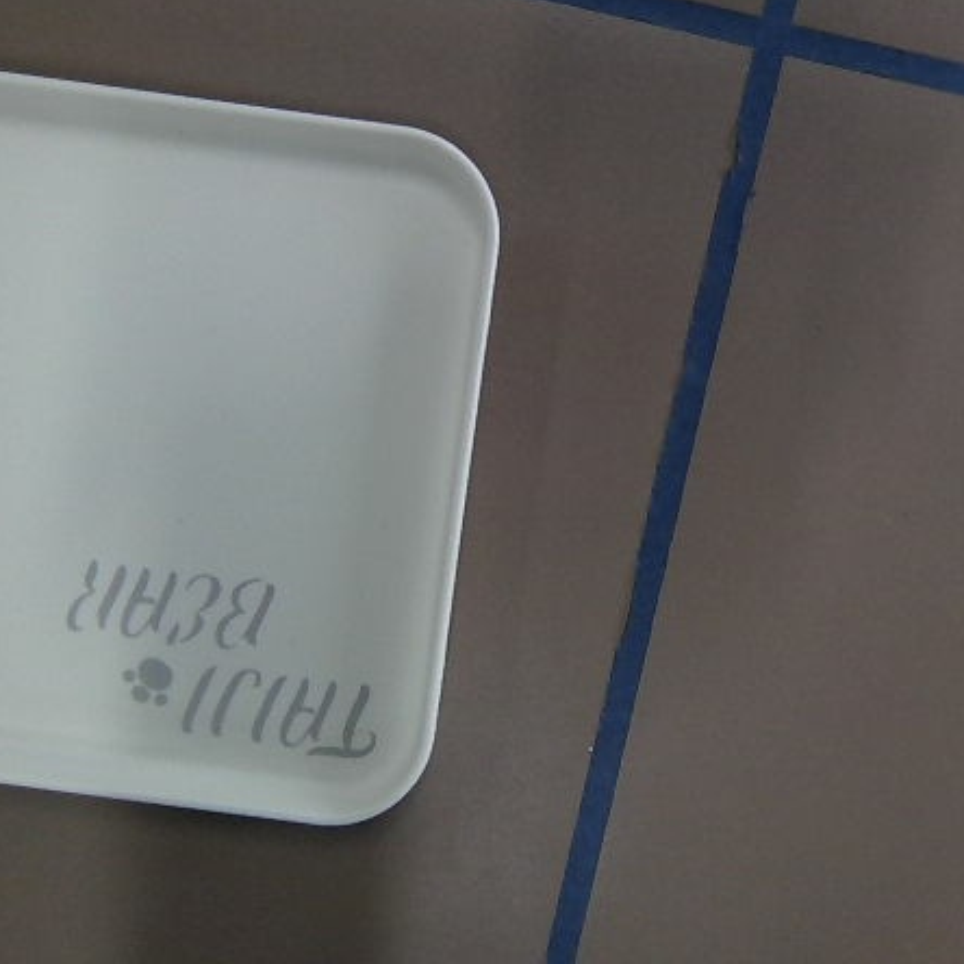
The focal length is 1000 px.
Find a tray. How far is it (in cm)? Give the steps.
Position in the image: (168, 333)
Opposite edges: (92, 794), (182, 98)
Span in the image = √((182 - 92)² + (794 - 98)²) = 702 px
Physical span ≈ 22.7 cm
Depth = focal length × physical span / span in the image = 1000 × 22.7 / 702 = 32.3 cm
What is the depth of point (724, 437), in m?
0.332
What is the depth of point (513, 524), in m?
0.331
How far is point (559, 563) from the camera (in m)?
0.332
